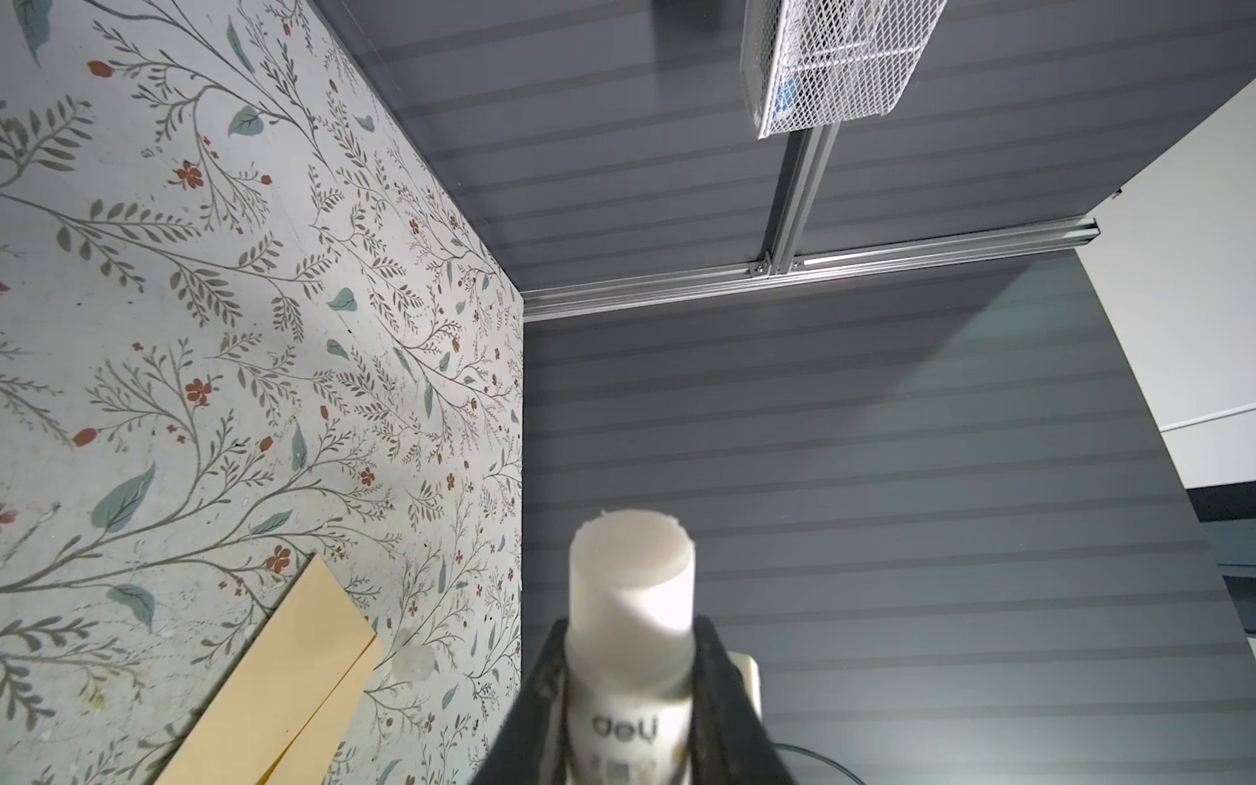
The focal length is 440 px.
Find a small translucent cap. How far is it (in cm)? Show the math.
Pixel: (630, 628)
Edges: (569, 599), (692, 599)
Apparent span = 692 - 569 = 123 px
Actual span ≈ 2.1 cm
Distance = focal length × actual span / apparent span = 440 × 2.1 / 123 = 7.5 cm
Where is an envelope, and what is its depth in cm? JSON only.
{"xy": [272, 726], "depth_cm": 25.8}
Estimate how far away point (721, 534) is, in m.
0.67
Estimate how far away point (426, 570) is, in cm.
42.6
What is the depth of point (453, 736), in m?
0.44
